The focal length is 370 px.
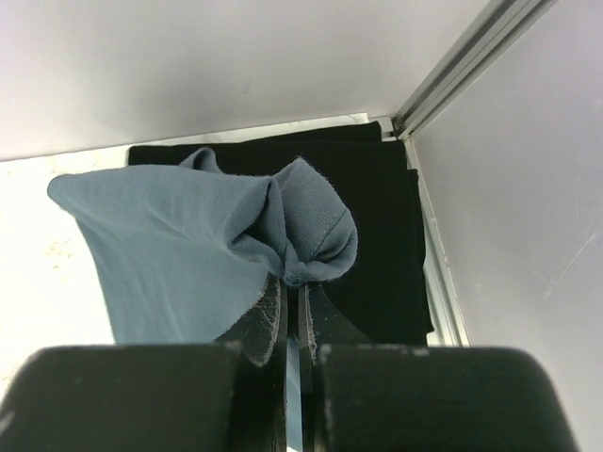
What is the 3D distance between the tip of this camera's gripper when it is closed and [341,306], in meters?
0.215

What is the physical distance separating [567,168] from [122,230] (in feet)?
1.082

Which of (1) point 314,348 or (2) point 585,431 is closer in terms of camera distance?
(1) point 314,348

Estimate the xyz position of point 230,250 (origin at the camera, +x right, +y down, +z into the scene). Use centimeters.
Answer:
(-2.6, 0.9, 14.0)

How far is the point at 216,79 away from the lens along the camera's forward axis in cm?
33.0

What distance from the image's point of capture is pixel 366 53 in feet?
1.119

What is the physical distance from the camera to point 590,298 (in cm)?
29.7

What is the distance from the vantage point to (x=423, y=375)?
32mm

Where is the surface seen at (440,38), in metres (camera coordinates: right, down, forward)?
(0.131, -0.176, 0.341)

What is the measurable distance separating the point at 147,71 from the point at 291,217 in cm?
24.1

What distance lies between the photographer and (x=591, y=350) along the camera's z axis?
0.304 metres

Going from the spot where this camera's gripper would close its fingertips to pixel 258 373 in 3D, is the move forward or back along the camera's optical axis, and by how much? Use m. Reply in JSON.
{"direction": "back", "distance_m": 0.107}

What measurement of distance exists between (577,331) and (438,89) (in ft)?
0.891

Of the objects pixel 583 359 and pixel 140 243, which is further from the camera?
pixel 583 359

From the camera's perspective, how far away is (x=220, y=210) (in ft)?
0.460

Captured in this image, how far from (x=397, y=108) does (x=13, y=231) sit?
45.1 centimetres

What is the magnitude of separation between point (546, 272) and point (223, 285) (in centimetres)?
30.8

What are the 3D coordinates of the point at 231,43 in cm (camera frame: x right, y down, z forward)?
(-5.4, -14.5, 29.0)

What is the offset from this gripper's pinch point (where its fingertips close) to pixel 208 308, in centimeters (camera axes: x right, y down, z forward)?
(-4.2, 1.9, 3.0)

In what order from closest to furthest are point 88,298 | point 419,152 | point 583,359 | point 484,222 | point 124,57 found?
point 124,57
point 583,359
point 88,298
point 484,222
point 419,152

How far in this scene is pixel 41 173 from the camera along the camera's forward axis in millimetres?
384

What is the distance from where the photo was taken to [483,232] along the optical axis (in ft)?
1.314

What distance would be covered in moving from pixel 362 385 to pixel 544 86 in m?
0.356

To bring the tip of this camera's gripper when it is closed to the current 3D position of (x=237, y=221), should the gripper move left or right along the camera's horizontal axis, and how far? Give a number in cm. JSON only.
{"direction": "left", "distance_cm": 2.1}

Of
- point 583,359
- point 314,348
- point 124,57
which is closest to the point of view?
point 314,348

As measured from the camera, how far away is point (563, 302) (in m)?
0.321

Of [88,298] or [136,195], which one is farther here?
[88,298]
